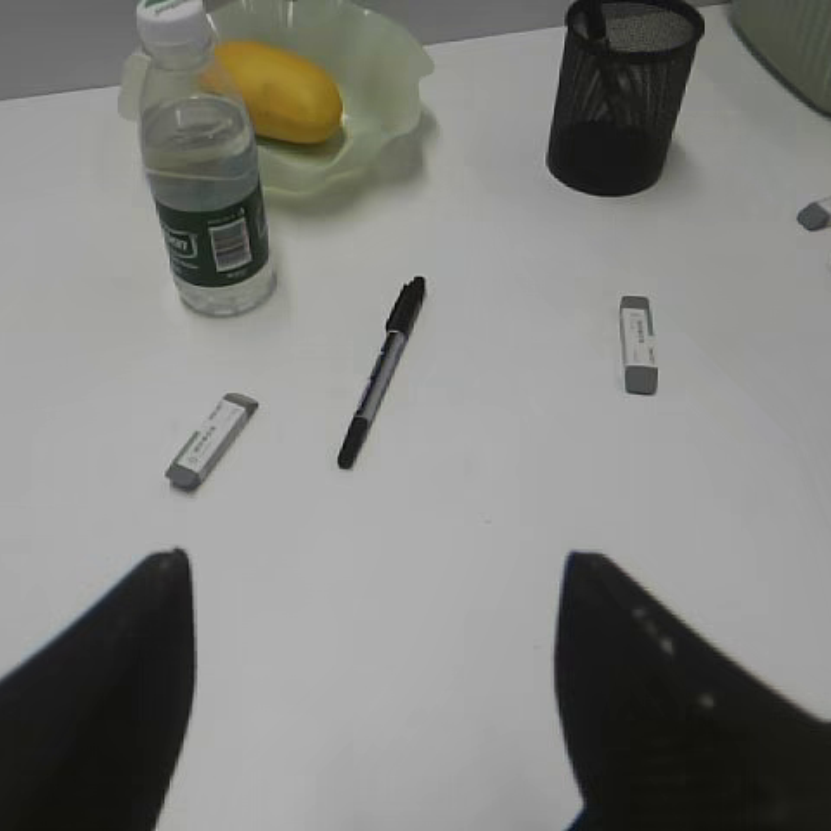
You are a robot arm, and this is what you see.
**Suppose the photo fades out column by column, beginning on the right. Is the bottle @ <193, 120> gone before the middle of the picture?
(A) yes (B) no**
(B)

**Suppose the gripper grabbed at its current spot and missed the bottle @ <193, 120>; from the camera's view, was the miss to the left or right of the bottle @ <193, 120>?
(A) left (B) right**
(B)

